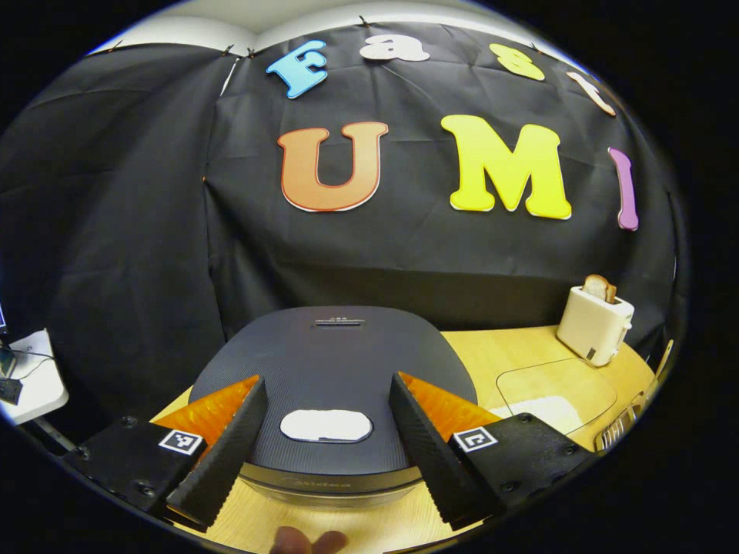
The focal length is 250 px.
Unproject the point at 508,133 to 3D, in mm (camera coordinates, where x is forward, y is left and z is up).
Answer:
(414, -350, 382)

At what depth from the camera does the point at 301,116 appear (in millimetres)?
542

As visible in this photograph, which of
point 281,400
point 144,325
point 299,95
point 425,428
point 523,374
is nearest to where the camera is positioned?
point 425,428

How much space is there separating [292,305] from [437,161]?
1.813 feet

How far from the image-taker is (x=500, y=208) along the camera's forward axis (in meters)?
0.479

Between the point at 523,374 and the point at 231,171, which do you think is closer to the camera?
the point at 523,374

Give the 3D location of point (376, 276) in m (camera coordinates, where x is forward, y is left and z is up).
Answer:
(0.561, -0.017, 0.001)

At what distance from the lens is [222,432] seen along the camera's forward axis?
0.066 meters

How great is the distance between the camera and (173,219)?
0.505 meters

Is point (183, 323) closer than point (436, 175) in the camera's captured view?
No

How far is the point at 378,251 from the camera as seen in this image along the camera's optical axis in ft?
1.802

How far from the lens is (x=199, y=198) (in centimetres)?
56.6

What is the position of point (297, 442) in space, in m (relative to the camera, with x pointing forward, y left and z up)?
(0.094, 0.033, -0.097)

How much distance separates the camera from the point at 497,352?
46.9 centimetres

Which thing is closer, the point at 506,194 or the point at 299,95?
the point at 506,194

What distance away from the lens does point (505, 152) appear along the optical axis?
17.03 inches

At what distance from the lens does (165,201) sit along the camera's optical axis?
0.475 meters

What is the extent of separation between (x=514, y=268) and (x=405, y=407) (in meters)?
0.524

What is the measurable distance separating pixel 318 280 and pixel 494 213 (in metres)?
0.458

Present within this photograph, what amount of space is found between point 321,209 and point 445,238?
0.297m

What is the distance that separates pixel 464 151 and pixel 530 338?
0.532 meters

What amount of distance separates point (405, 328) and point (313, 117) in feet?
2.205

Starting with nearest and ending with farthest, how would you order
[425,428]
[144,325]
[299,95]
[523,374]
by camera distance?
1. [425,428]
2. [523,374]
3. [144,325]
4. [299,95]
